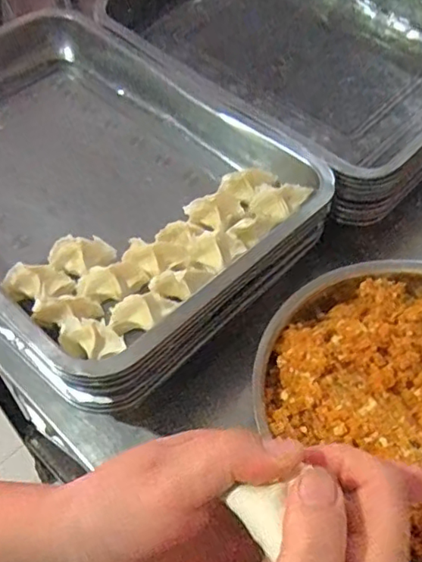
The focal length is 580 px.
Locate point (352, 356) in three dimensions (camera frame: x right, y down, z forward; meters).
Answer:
(0.101, 0.055, 0.417)

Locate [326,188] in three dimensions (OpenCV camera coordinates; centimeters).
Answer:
(9.2, -7.3, 47.8)

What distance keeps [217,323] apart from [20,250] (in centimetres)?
19.0

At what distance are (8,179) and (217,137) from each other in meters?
0.204

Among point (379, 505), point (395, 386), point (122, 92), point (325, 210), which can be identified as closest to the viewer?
point (379, 505)

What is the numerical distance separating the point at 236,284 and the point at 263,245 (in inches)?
1.51

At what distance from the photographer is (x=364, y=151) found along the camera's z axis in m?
0.586

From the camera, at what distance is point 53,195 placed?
1.750ft

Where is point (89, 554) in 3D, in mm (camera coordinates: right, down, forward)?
(-53, 121, 246)

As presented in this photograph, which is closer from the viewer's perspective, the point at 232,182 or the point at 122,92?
the point at 232,182

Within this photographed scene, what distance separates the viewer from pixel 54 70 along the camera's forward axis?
0.646 m

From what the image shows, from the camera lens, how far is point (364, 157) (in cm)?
58.1

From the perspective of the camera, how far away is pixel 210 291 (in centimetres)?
41.5

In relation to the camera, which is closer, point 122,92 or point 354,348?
point 354,348

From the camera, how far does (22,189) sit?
21.18 inches

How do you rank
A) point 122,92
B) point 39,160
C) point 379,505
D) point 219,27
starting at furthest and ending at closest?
point 219,27, point 122,92, point 39,160, point 379,505

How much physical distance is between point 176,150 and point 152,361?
9.80 inches

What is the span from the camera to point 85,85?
2.103ft

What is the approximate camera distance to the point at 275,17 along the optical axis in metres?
0.720

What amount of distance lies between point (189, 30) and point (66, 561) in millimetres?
611

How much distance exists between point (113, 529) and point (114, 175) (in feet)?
1.229

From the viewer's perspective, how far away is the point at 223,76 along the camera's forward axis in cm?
63.0

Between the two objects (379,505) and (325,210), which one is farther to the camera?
(325,210)
